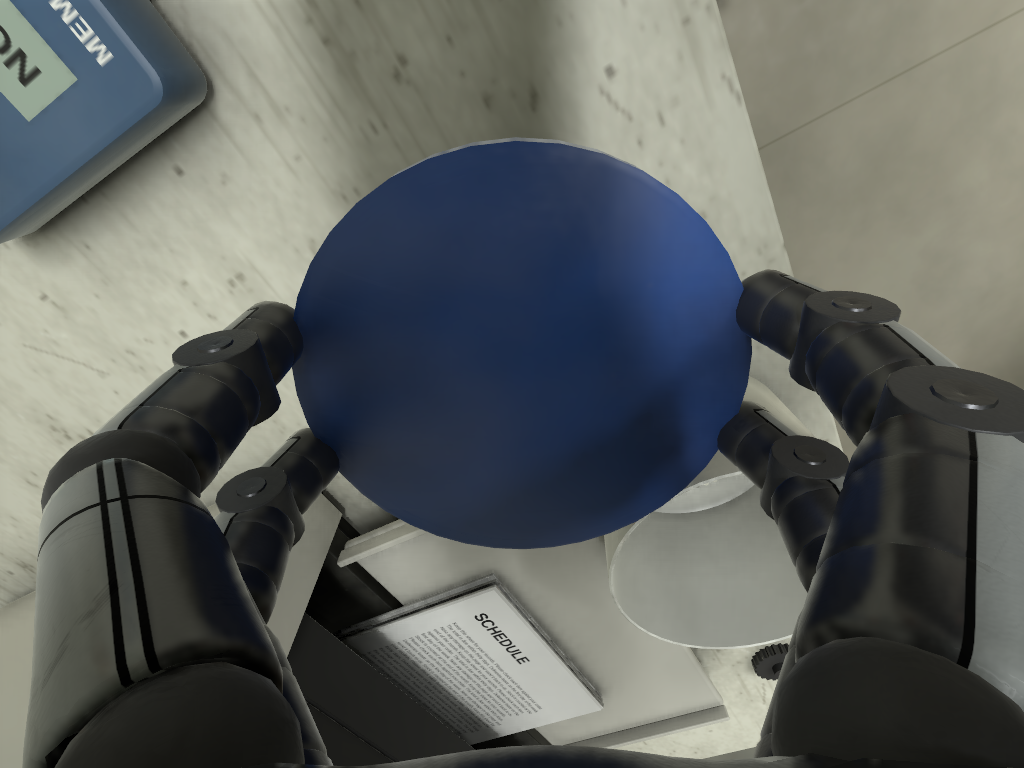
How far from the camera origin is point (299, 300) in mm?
120

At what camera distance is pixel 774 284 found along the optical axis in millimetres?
114

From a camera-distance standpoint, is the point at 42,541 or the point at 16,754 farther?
the point at 16,754

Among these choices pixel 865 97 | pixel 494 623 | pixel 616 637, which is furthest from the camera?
pixel 865 97

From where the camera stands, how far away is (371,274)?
11.7 centimetres

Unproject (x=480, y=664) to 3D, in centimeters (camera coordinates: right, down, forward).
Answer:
(-1.9, 17.1, 31.4)

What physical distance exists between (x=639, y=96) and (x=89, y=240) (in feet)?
0.759

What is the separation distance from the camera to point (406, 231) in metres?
0.112

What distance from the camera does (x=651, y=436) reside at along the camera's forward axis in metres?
0.139

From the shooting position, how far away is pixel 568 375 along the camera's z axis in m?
0.129

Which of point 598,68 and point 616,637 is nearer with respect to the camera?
point 598,68

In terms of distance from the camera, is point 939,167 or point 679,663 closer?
point 679,663

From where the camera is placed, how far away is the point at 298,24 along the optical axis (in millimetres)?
178

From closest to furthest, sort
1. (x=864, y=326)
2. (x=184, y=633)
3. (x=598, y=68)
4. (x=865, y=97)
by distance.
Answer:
1. (x=184, y=633)
2. (x=864, y=326)
3. (x=598, y=68)
4. (x=865, y=97)

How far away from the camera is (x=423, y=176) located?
0.106m

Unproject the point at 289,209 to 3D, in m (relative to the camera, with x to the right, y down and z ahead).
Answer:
(-0.091, -0.071, 0.210)

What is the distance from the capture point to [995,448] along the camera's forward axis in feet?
0.198

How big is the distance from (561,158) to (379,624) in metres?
0.286

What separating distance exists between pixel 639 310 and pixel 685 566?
7.62 inches

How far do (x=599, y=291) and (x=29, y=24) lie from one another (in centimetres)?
18.5

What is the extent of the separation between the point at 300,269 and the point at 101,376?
123 millimetres

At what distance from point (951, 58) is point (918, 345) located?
1.100 m

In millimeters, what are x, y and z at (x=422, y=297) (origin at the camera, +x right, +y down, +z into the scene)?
(-21, -20, 119)
